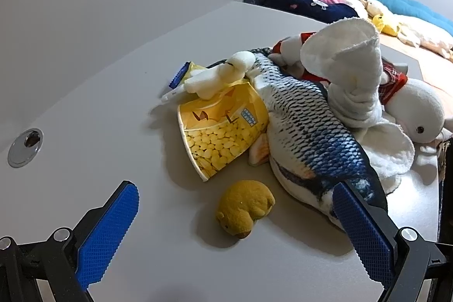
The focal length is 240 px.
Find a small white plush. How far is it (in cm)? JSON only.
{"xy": [215, 75], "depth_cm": 23.5}
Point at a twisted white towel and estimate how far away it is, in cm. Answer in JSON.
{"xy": [352, 73], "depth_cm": 16.8}
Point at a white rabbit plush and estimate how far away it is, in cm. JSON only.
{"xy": [416, 110], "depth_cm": 20.7}
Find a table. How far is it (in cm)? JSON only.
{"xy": [89, 116], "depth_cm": 25.6}
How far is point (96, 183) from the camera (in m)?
0.193
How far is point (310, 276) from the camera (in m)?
0.146
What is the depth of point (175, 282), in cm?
14.0
